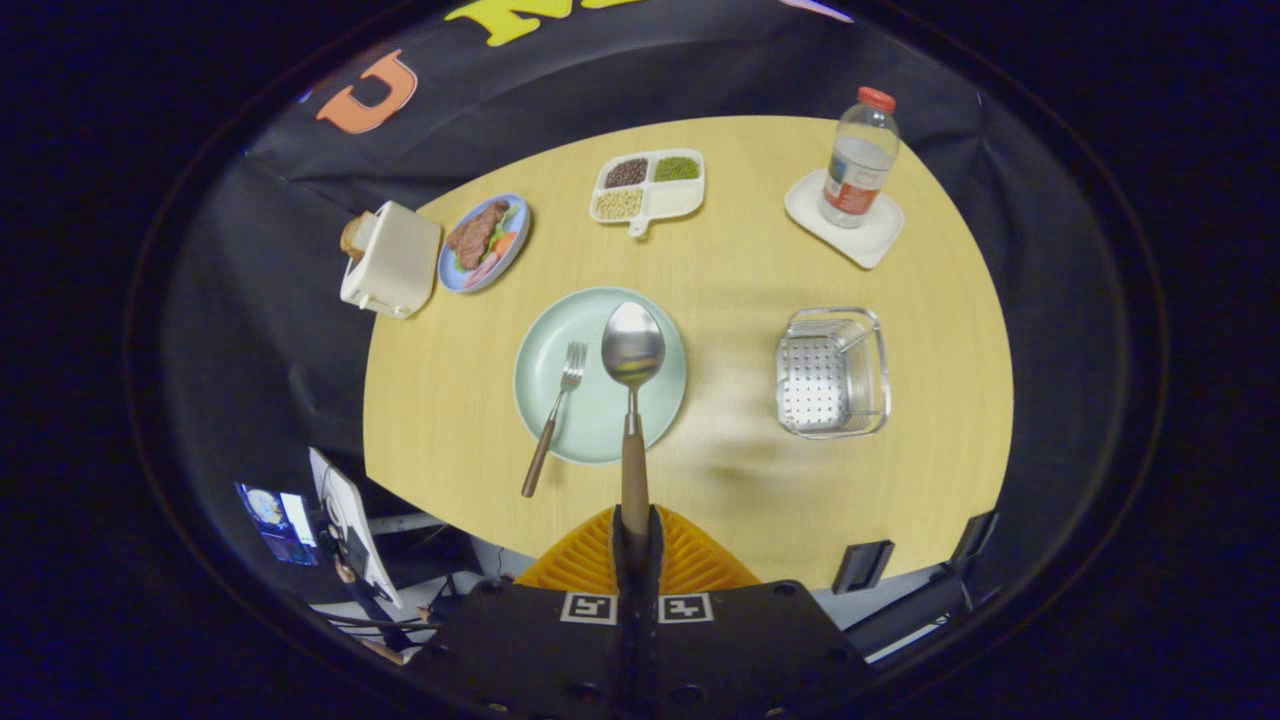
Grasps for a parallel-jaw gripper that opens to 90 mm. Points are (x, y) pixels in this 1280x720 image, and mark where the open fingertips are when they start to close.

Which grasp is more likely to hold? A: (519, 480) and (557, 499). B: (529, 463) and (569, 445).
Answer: B

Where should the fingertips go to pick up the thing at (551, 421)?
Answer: [[531, 436], [573, 453]]

